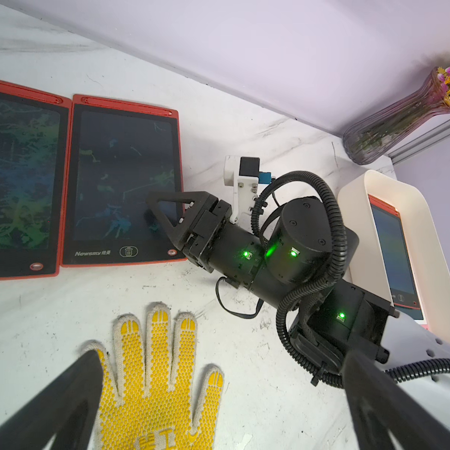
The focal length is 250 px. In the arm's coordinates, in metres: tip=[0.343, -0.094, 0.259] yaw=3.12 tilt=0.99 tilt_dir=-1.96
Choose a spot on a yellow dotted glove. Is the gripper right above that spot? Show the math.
Yellow dotted glove: pixel (156, 381)
Going straight down, the gripper lands at: (128, 351)
Gap right in the picture ≈ 0.035 m
Gap up in the picture ≈ -0.028 m
Picture right, in the arm's axes = (cos(yaw), sin(yaw)) = (cos(3.12), sin(3.12)) = (-1.000, 0.022)
Picture up, in the arm's axes = (-sin(yaw), cos(yaw)) = (-0.022, -1.000)
Move = gap right × picture right + gap up × picture up = 0.035 × (-1.000, 0.022) + (-0.028) × (-0.022, -1.000) = (-0.034, 0.029) m
Goal = tip + move = (0.343, -0.094) + (-0.034, 0.029) = (0.309, -0.065) m
Length of the move = √((-0.034)² + 0.029²) = 0.045 m
Lined up (within 0.02 m)? 0.045 ≥ 0.02, so no
